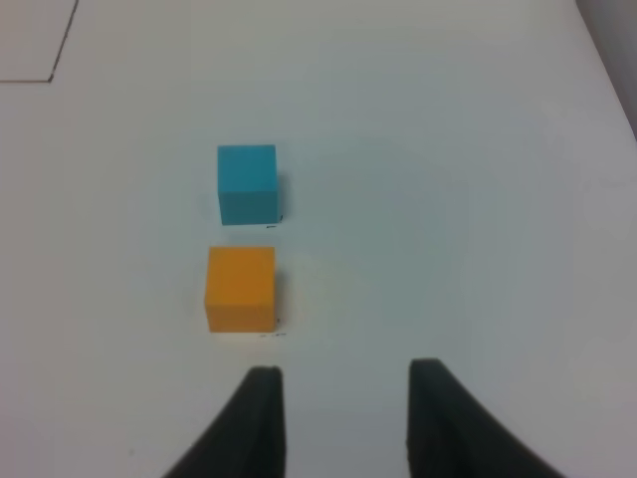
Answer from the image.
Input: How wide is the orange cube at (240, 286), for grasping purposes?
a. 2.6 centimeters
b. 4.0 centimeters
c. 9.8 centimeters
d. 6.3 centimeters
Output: b
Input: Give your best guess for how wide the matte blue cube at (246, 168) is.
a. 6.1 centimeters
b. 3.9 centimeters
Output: b
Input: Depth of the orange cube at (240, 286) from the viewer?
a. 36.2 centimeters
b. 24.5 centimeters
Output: a
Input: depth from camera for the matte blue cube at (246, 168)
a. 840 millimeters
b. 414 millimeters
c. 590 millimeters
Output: b
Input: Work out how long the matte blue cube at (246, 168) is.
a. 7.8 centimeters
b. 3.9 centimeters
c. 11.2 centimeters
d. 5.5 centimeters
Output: d
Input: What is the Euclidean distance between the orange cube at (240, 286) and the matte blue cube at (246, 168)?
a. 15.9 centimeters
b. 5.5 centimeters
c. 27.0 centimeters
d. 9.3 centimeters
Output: d
